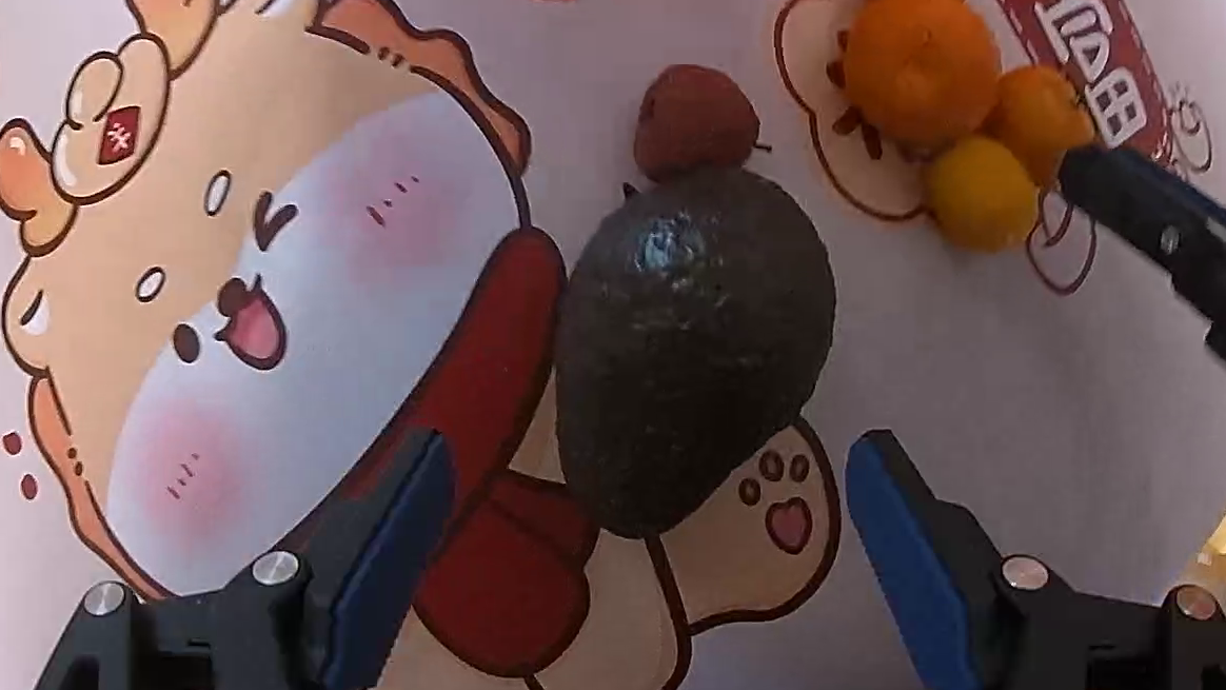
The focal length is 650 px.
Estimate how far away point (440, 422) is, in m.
0.153
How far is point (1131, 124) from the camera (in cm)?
21.5
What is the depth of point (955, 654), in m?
0.064
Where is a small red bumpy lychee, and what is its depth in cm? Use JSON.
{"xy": [696, 117], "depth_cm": 14.7}
